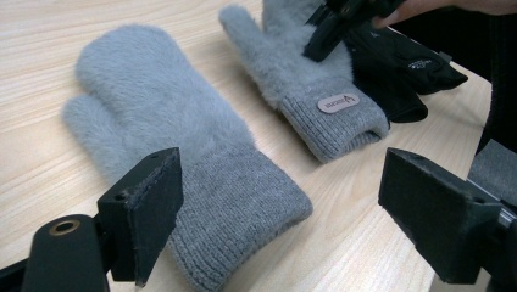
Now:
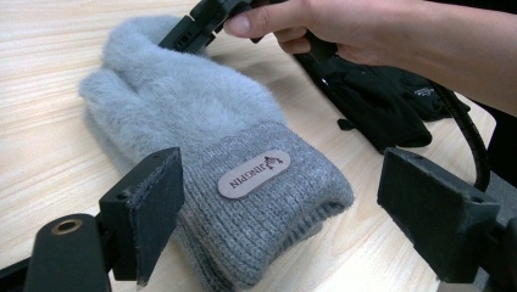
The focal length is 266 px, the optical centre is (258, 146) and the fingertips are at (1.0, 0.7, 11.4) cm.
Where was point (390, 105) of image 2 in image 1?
[383, 81]
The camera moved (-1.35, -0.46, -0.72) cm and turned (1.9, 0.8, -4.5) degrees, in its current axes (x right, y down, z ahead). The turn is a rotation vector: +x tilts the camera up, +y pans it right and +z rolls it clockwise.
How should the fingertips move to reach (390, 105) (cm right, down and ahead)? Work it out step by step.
Same point in image 1: (383, 81)
Lens distortion: small
Corrected for the turn = (383, 81) rotated by (-1.9, -0.8, 4.5) degrees = (382, 100)
Shift in x = 382 − 390 = -8 px, too small to triangulate
Estimated depth ≈ 30.2 cm
Right of the camera = (x − centre x) × depth / focal length = (390 − 258) × 30.2 / 266 = 15.0 cm
Down from the camera = (y − centre y) × depth / focal length = (105 − 146) × 30.2 / 266 = -4.7 cm
Offset = (right, down, depth) − fingertips = (15.0, -4.7, 30.2) − (1.0, 0.7, 11.4) = (14.0, -5.4, 18.8) cm
Between the fingers? no
